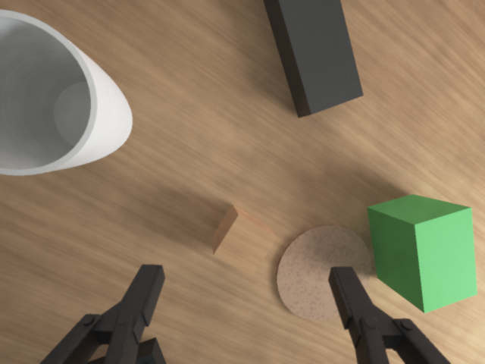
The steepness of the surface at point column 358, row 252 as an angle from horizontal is 0 degrees.
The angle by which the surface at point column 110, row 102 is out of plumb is 1 degree.
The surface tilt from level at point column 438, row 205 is 90 degrees.
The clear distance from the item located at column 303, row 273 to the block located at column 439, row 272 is 0.7 cm.
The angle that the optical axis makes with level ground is 78 degrees.
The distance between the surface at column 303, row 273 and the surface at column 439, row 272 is 11.5 cm.
